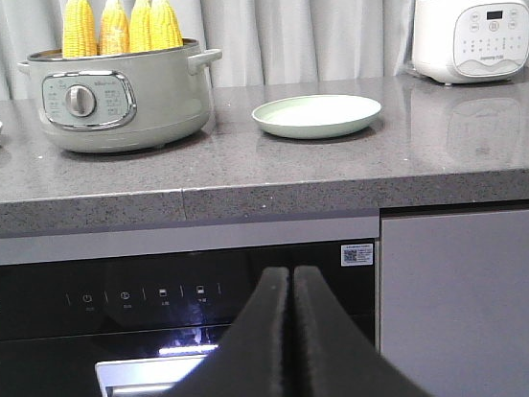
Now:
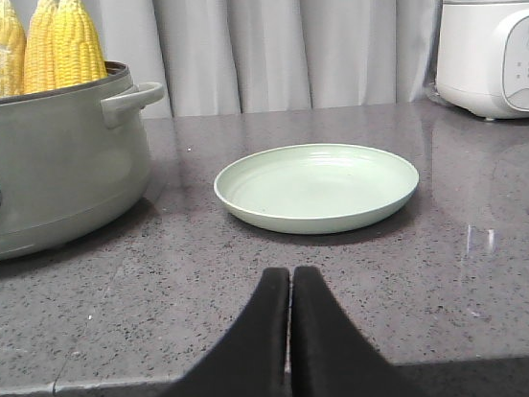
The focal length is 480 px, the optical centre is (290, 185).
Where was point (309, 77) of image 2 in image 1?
[316, 57]
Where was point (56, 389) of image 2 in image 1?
[183, 190]
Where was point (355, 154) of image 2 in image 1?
[344, 100]
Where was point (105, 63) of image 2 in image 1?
[182, 39]
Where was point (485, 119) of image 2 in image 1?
[444, 84]
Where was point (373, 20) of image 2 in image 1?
[364, 13]
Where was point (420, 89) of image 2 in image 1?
[401, 66]
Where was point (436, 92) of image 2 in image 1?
[413, 67]
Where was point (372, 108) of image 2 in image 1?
[364, 80]
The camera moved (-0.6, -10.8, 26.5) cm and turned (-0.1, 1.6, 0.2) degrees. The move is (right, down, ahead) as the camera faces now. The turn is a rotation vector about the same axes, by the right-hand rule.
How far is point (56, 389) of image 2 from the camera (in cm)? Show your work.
Same point in image 1: (183, 190)
Lens distortion: small
Corrected for the turn = (183, 190) rotated by (0.1, -1.6, -0.2) degrees = (169, 190)
Parallax in y = 190 − 389 = -199 px
Pixels from centre = 190 − 185 = 5 px
Depth = (focal length × move down − pixels from centre × move ahead) ÷ parallax = (480 × (-10.8) − 5 × 26.5) ÷ (-199) = (-5184 − 132.5) ÷ (-199) = -5316.5 ÷ (-199) = 26.7 cm
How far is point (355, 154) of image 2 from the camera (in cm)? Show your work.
Same point in image 1: (344, 100)
Lens distortion: small
Corrected for the turn = (344, 100) rotated by (0.1, -1.6, -0.2) degrees = (330, 99)
Parallax in y = 99 − 154 = -55 px
Pixels from centre = 99 − 185 = -86 px
Depth = (focal length × move down − pixels from centre × move ahead) ÷ parallax = (480 × (-10.8) − (-86) × 26.5) ÷ (-55) = (-5184 − (-2279)) ÷ (-55) = -2905 ÷ (-55) = 52.8 cm
